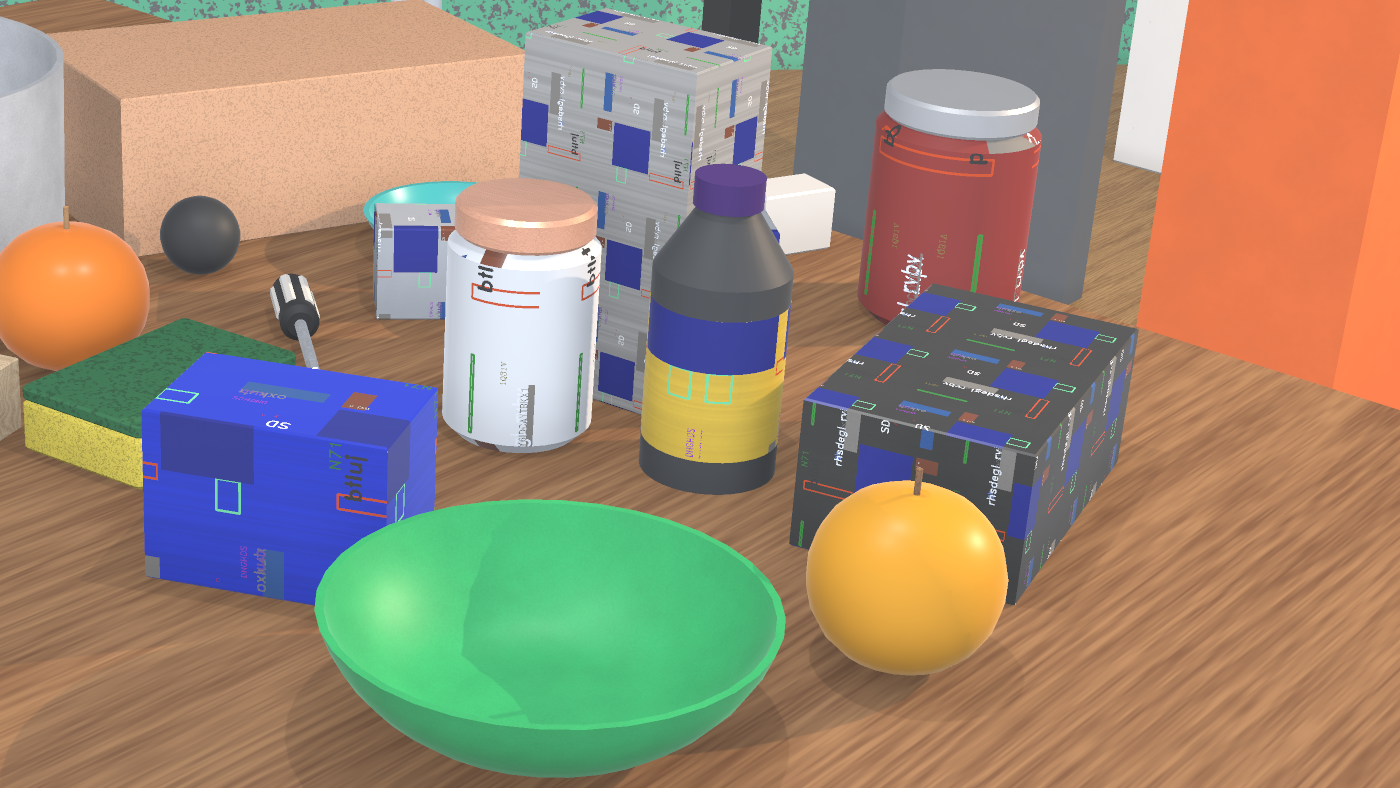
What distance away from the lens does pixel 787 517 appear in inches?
38.10

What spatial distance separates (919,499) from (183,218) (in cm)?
47.7

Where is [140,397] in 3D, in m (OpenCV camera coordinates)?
(-0.233, 0.001, 0.959)

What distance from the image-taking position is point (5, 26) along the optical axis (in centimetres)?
115.7

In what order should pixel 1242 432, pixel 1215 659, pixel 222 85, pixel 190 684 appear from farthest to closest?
pixel 222 85 > pixel 1242 432 > pixel 1215 659 > pixel 190 684

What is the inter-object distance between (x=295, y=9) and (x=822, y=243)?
273.7 cm

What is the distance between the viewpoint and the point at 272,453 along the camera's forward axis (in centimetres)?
84.7

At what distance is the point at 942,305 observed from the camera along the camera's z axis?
1.024m

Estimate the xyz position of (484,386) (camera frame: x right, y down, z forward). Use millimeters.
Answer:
(-93, -3, 989)

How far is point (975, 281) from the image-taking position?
1150 millimetres

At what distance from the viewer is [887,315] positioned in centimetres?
116.8

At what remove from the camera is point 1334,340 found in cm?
209.8

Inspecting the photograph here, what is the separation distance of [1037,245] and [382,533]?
7.861ft

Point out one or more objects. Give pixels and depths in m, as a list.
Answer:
- bowl [549, 633]: 0.850 m
- screwdriver [297, 313]: 1.092 m

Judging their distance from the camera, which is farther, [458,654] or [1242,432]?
[1242,432]

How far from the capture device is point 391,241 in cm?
111.8

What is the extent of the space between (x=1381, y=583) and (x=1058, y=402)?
157 millimetres

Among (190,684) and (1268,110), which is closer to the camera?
(190,684)
